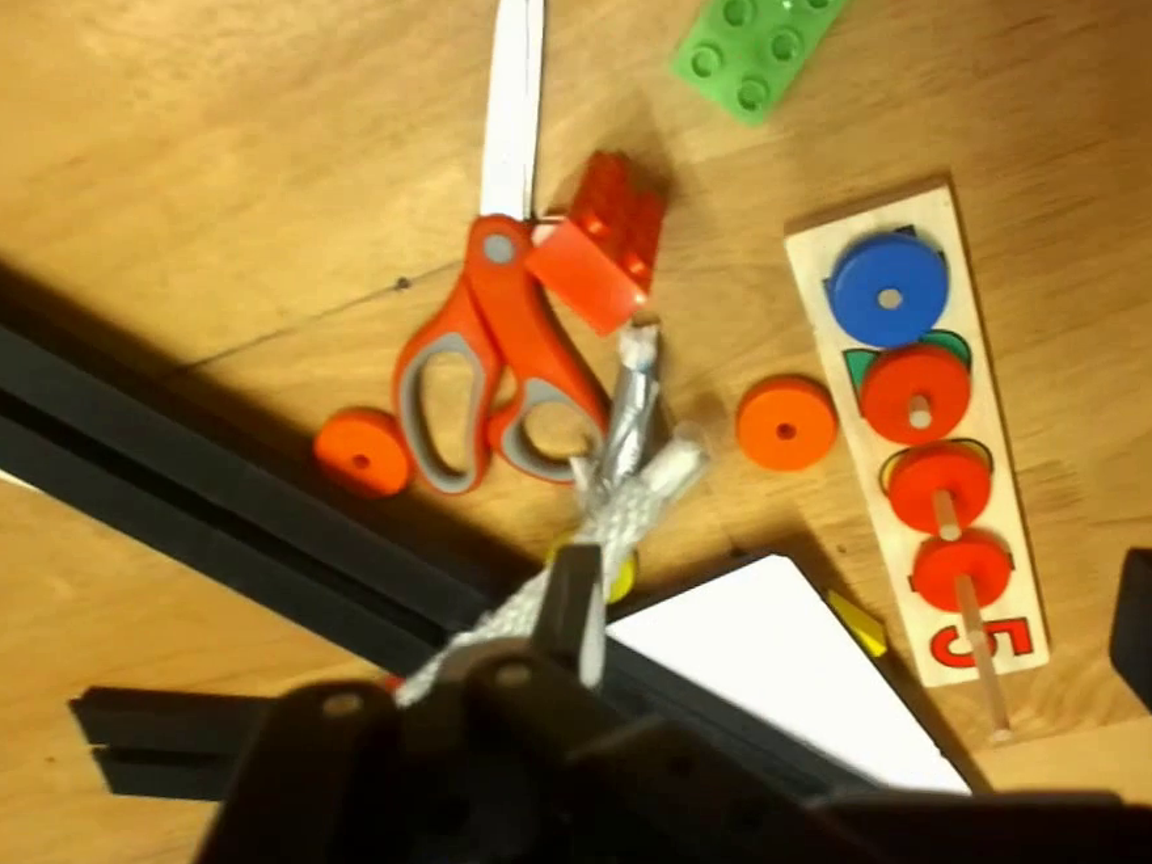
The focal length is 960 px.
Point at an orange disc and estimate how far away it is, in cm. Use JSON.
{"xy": [814, 428], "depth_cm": 34.9}
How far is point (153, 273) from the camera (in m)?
0.35
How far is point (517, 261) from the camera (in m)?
0.32
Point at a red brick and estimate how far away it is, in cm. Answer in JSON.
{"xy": [594, 278], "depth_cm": 26.6}
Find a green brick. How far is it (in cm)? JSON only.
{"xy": [759, 42], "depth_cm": 27.1}
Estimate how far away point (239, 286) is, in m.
0.35
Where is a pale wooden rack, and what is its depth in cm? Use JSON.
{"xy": [807, 262], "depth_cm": 32.1}
